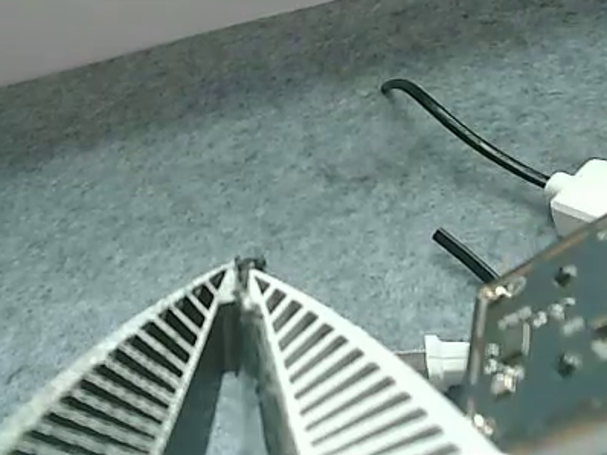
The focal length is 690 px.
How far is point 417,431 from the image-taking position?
9.0 cm

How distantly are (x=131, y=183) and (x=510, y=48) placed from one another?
0.209 meters

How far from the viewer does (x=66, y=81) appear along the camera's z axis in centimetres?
49.7

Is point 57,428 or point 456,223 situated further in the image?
point 456,223

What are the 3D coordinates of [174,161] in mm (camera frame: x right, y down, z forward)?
(-71, -36, 374)

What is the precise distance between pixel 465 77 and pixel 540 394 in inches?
10.40

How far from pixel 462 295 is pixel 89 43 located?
36.5 centimetres

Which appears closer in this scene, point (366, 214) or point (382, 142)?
point (366, 214)

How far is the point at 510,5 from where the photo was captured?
0.373 m

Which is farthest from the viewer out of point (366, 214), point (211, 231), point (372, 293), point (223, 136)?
point (223, 136)

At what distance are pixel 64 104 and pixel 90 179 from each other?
111mm

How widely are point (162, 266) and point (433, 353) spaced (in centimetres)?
14.6

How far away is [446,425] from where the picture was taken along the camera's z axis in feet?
0.297

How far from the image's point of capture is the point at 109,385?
9.7 centimetres

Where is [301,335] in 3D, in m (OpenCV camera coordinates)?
(0.000, 0.017, 0.113)

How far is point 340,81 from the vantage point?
374 mm

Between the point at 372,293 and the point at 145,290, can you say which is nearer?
the point at 372,293

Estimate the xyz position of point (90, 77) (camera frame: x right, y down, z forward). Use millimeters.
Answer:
(-155, -110, 489)

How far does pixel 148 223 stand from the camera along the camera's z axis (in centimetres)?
34.1

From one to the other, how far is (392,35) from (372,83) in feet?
0.153

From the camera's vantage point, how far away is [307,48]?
0.415 m

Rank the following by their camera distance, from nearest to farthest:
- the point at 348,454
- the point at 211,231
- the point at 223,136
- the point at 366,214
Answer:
1. the point at 348,454
2. the point at 366,214
3. the point at 211,231
4. the point at 223,136

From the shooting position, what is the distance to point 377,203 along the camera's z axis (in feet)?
0.973
